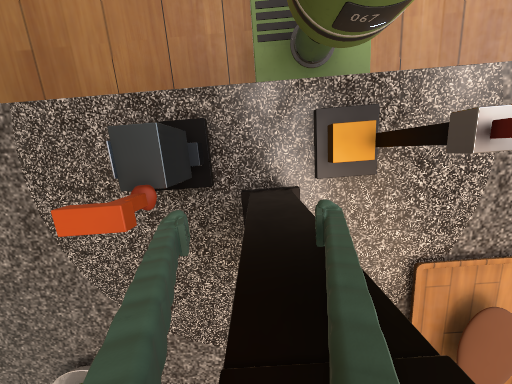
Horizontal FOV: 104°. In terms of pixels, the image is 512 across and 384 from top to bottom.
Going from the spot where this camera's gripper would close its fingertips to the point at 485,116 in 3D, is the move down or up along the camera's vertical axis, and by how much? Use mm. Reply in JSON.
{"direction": "up", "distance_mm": 132}

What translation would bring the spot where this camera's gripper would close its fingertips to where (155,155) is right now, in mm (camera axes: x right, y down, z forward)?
(-179, -101, 138)

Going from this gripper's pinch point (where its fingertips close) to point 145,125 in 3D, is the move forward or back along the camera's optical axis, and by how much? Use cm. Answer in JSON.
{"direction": "forward", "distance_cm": 12.7}

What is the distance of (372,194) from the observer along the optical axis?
2.001 ft

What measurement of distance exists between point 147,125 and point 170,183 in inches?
4.38

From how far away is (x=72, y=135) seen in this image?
576 mm

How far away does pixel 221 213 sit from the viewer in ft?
2.04

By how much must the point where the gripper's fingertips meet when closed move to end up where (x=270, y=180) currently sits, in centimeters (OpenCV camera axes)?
(4.8, -6.8, 37.0)

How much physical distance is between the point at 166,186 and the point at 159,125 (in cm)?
11.2

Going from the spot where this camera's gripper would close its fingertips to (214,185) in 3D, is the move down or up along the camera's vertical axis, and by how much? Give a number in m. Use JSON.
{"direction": "up", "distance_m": 0.053}

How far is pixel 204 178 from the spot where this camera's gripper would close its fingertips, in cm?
37.9

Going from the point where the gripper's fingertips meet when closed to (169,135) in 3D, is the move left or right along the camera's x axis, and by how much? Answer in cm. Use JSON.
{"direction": "left", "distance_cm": 17.0}

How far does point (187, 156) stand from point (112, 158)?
0.17 metres

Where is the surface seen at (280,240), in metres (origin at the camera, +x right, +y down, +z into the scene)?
(0.032, 0.063, 0.262)

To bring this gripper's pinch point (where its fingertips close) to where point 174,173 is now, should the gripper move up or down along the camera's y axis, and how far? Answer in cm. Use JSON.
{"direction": "up", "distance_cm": 7.2}

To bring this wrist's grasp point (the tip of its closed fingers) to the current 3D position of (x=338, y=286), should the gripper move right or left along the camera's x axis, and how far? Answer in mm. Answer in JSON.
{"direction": "right", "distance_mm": 43}

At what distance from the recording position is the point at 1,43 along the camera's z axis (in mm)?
1348

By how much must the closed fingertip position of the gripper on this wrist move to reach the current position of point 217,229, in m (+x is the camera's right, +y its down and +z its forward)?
(-0.116, 0.084, 0.401)

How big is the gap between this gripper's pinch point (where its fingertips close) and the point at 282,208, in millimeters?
181

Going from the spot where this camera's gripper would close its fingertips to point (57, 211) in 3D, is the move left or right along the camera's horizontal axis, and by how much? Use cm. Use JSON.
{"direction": "left", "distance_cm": 24.3}
